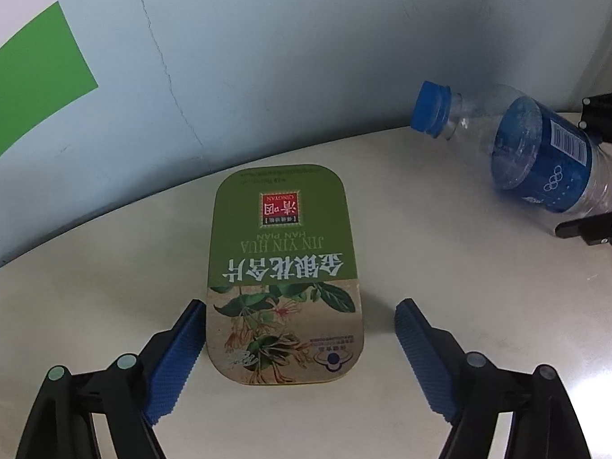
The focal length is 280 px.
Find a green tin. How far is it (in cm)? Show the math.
Position in the image: (284, 283)
Endpoints: (207, 278), (356, 272)
Size in the image = √((356 − 207)² + (278 − 272)²) = 149 px
Physical size ≈ 6.2 cm
Distance = focal length × physical size / size in the image = 280 × 6.2 / 149 = 11.7 cm
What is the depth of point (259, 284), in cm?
11.0
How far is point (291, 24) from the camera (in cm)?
13.8
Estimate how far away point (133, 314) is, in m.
0.136
